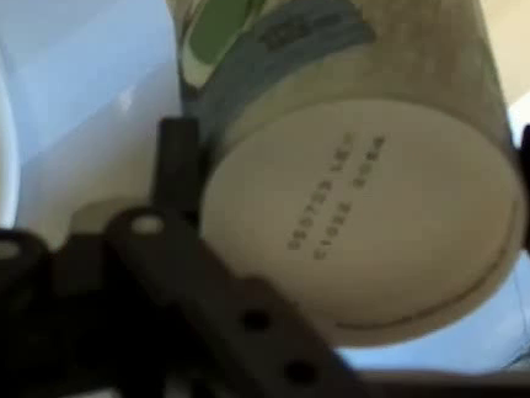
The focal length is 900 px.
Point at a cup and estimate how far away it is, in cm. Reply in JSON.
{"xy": [341, 93], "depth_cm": 15.0}
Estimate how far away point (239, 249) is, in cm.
16.1
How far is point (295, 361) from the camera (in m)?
0.089
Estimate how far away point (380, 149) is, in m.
0.152
